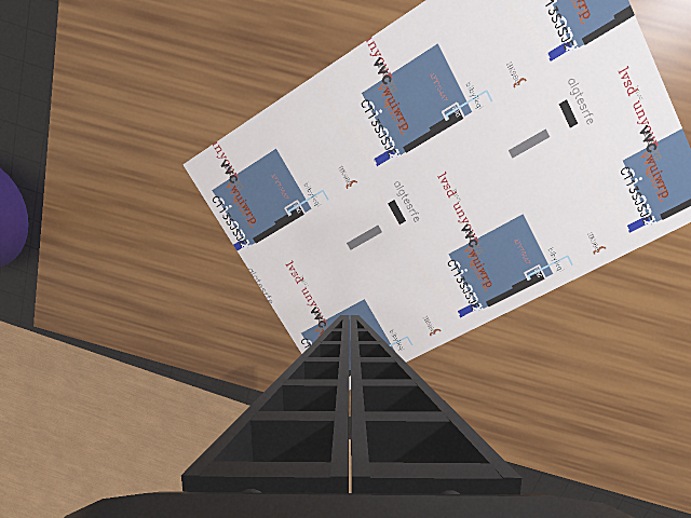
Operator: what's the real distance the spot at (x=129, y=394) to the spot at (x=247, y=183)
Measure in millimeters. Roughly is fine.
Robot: ~1271 mm
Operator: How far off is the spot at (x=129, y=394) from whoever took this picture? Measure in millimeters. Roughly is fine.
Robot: ~1089 mm
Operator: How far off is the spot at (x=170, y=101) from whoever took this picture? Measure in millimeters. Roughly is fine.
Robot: ~206 mm
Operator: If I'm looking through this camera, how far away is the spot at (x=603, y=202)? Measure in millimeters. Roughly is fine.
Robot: ~197 mm
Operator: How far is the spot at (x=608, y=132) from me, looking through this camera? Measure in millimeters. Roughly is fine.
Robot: ~190 mm
